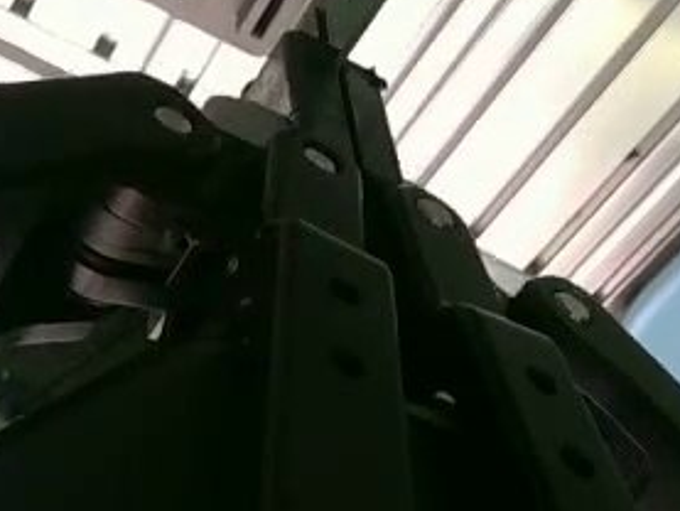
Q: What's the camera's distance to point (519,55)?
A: 43.0 centimetres or so.
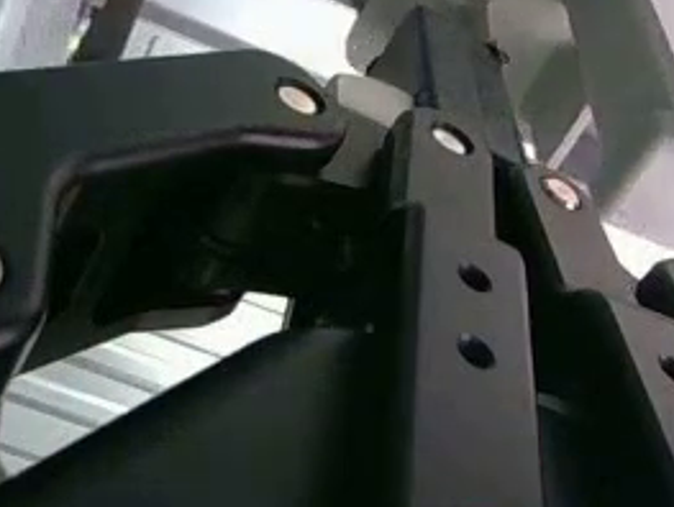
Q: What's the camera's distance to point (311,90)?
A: 12.0 centimetres or so.
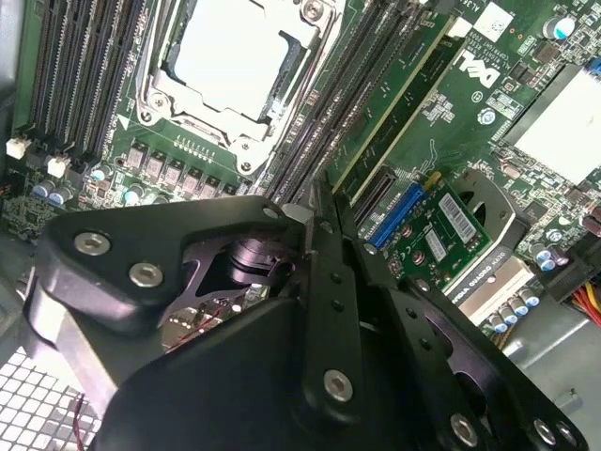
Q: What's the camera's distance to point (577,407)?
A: 19.9 centimetres or so.
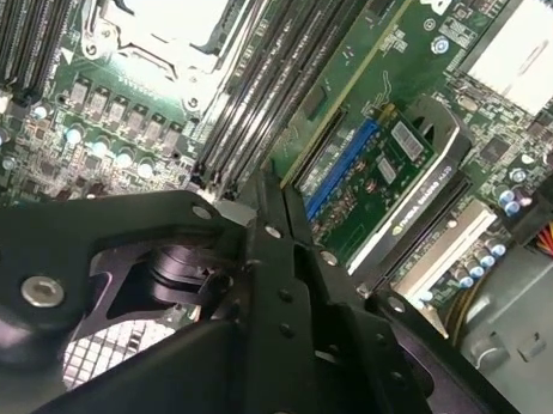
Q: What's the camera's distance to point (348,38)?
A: 22.3 centimetres or so.
